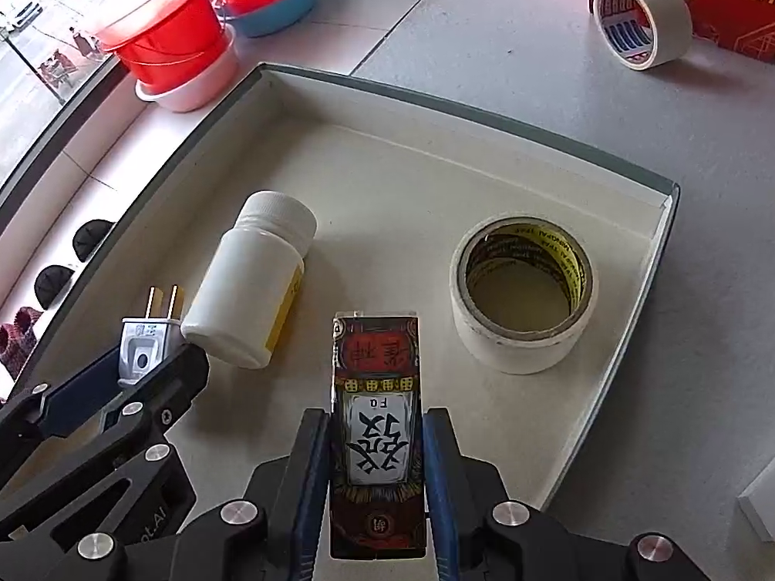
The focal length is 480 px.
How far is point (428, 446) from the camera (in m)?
0.105
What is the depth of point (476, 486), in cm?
8.7
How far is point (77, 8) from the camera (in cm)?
100.6
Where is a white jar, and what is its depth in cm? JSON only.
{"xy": [240, 304], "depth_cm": 16.0}
